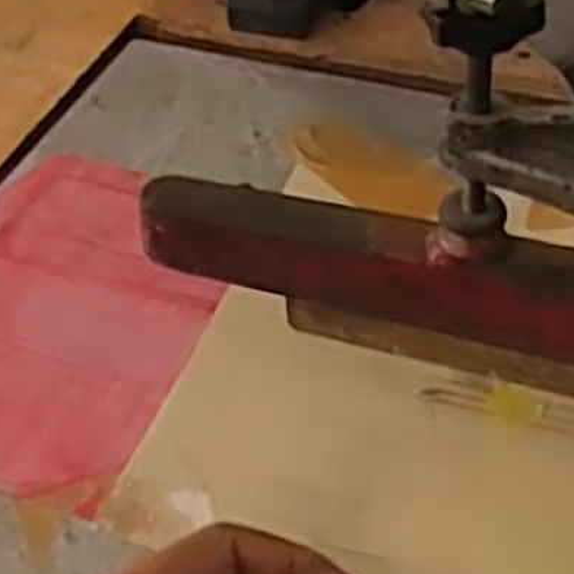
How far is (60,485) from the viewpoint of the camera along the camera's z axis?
43.5cm

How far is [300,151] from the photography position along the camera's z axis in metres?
0.583

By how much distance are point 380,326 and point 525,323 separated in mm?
64

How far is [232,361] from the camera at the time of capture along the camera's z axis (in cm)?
47.3

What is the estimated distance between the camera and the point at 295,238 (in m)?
0.421

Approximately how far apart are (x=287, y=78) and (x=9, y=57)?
0.172 m

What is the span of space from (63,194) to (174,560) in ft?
0.916

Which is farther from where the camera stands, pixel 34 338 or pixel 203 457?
pixel 34 338

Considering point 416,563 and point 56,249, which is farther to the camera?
point 56,249

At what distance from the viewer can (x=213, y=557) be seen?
336 millimetres

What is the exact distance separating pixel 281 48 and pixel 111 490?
312mm

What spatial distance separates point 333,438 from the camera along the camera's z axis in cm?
44.1

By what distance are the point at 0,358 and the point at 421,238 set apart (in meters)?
0.199

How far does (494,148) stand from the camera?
13.78 inches

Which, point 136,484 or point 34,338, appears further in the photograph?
point 34,338

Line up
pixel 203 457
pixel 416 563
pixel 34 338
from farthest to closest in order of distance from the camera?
pixel 34 338
pixel 203 457
pixel 416 563

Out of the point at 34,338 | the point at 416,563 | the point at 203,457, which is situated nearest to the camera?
the point at 416,563

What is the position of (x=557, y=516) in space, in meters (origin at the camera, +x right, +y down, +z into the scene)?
(0.099, 0.084, 0.417)

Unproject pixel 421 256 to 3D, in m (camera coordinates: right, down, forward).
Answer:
(0.047, -0.011, 0.395)

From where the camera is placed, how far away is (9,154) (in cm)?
59.6

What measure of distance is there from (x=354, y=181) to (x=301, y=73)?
9.6 centimetres

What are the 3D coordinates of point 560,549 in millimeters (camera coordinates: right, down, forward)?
(98, 94, 408)

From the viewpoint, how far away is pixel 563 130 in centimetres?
34.1
